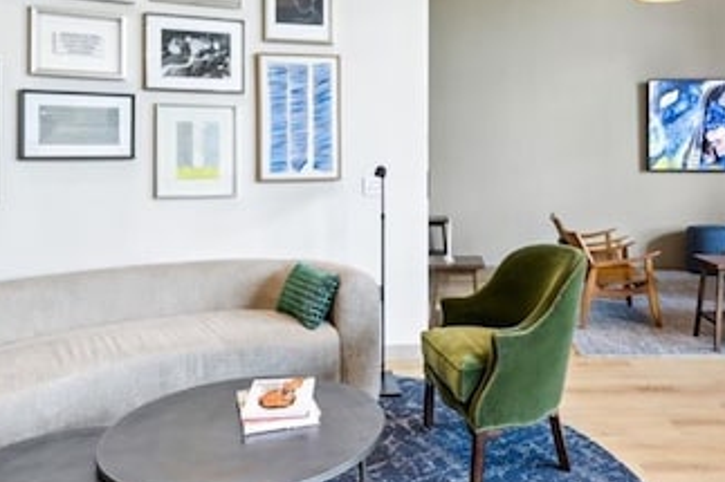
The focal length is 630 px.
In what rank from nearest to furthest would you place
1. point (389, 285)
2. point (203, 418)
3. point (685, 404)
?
point (203, 418) < point (685, 404) < point (389, 285)

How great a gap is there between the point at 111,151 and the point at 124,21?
0.75 meters

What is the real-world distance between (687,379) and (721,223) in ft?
12.2

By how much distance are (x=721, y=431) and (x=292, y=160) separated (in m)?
2.84

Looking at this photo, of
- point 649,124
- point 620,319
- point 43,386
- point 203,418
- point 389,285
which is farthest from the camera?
point 649,124

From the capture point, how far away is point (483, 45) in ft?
22.6

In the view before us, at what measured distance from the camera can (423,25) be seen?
13.5ft

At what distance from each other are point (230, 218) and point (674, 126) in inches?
200

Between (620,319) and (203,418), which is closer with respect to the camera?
(203,418)

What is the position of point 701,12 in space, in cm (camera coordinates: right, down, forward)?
(381, -256, 641)

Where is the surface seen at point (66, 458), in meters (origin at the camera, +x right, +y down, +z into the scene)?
(-0.92, 0.67, 2.28)

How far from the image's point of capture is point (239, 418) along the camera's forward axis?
2413 mm

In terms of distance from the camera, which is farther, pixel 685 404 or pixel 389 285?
pixel 389 285

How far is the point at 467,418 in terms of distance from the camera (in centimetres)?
273

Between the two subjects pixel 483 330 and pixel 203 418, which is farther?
pixel 483 330

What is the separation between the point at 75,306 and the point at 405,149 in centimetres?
209

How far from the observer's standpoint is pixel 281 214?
4.17 m

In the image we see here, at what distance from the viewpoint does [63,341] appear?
11.0 ft

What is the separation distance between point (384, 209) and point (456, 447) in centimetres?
162

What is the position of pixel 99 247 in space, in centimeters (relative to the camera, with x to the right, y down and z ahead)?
(-145, 1, 386)

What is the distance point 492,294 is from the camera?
347cm

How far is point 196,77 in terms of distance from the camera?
3877 millimetres

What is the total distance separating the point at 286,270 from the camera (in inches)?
155
